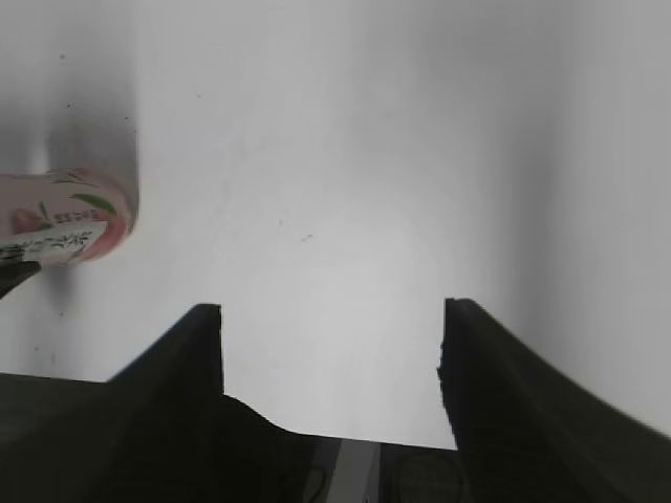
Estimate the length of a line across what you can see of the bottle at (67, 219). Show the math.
Physical size ≈ 5.6 cm
Endpoints: (67, 171), (67, 263)
Apparent size = 263 - 171 = 92 px
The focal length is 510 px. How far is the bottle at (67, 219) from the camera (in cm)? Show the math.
Depth = focal length * physical size / apparent size = 510 * 5.6 / 92 = 31.0 cm
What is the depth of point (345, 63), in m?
0.321
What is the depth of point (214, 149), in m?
0.343
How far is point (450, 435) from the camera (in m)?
0.353
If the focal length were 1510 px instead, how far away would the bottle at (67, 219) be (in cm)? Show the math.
Depth = focal length * physical size / apparent size = 1510 * 5.6 / 92 = 91.9 cm
